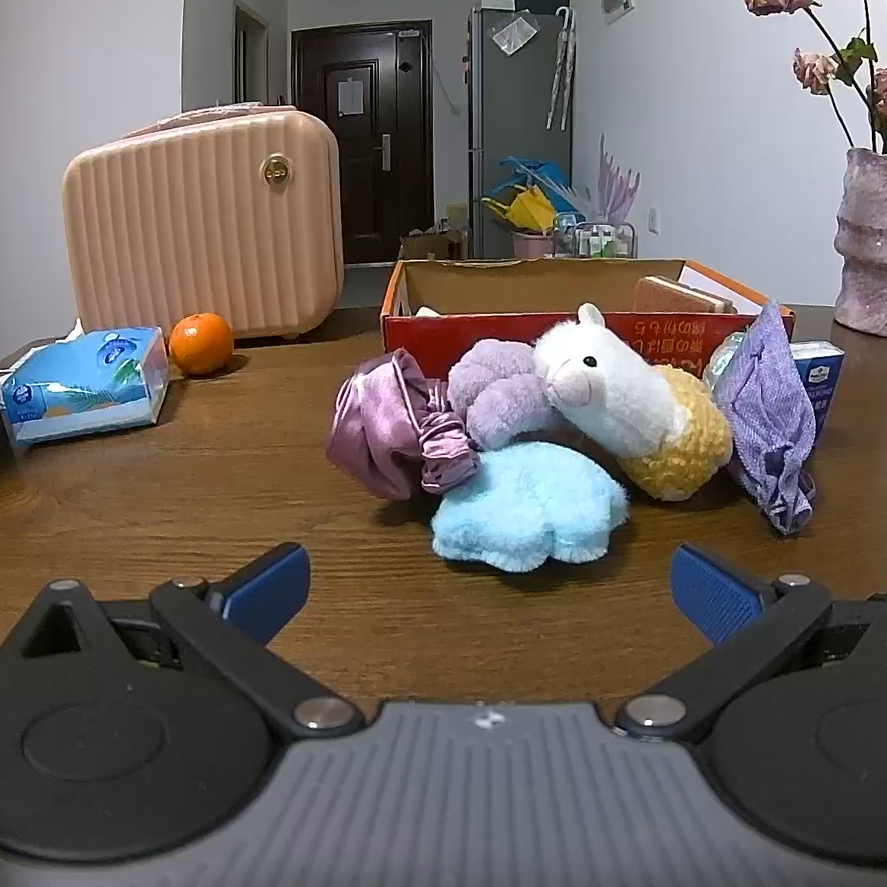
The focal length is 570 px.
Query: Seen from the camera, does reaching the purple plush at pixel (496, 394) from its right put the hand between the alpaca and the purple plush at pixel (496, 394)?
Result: yes
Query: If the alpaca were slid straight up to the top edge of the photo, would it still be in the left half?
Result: no
